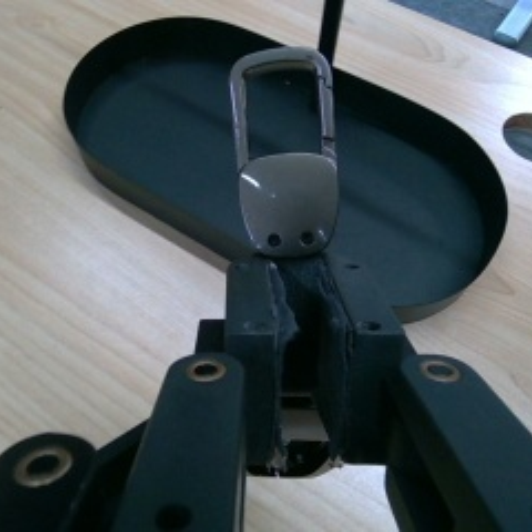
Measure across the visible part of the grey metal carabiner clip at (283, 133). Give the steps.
Physical span ≈ 4.6 cm
Edges: (279, 50), (291, 255)
Span in the image = sqrt((291 - 279)^2 + (255 - 50)^2) = 205 px
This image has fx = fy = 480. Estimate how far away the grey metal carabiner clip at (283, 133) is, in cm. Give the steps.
Distance = focal length * physical span / span in the image = 480 * 4.6 / 205 = 10.8 cm
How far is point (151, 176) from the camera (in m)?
0.320
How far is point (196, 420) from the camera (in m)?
0.063
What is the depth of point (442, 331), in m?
0.274
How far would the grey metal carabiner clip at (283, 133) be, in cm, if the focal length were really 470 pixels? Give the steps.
Distance = focal length * physical span / span in the image = 470 * 4.6 / 205 = 10.5 cm
